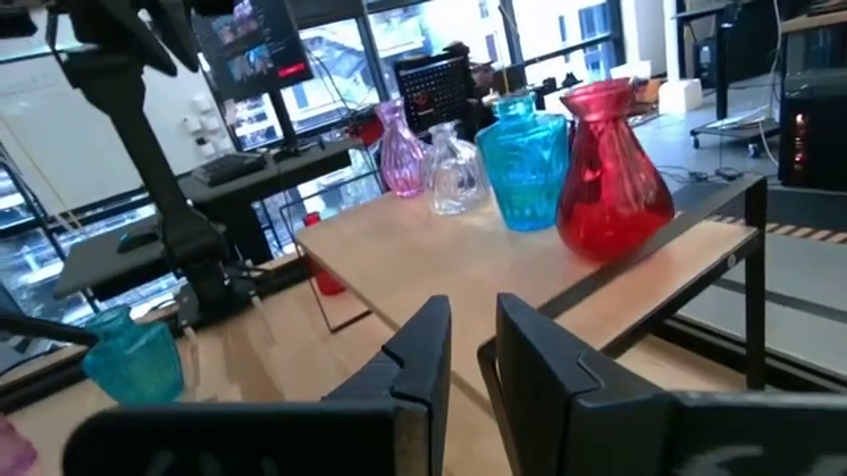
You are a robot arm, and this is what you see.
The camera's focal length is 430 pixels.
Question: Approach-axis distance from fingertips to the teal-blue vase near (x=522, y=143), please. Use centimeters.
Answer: 22.0 cm

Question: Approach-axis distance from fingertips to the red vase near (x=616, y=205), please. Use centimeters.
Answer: 14.2 cm

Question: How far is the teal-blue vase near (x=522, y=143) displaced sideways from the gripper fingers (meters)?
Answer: right by 0.054 m

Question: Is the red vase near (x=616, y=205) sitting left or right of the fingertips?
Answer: right

